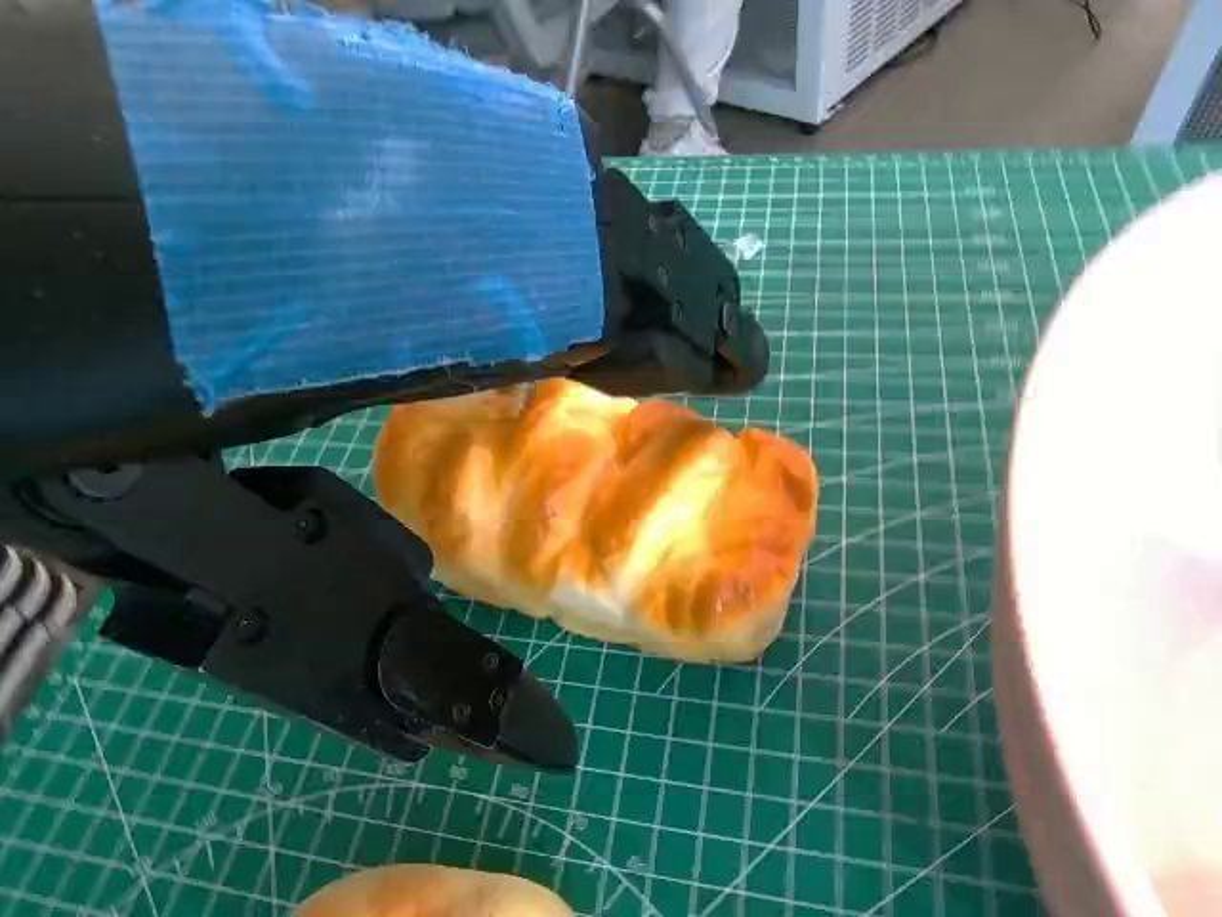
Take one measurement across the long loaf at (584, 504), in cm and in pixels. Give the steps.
Real size ≈ 10.9 cm
Opposite edges: (376, 439), (801, 572)
Size in pixels = √((801 - 376)² + (572 - 439)²) = 445 px
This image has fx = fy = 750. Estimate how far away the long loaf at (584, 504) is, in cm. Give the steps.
Distance = focal length × real size / size in pixels = 750 × 10.9 / 445 = 18.4 cm
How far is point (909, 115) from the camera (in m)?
1.421
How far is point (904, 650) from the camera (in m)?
0.184
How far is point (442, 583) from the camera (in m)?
0.210
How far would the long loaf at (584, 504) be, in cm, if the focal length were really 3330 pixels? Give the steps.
Distance = focal length × real size / size in pixels = 3330 × 10.9 / 445 = 81.6 cm
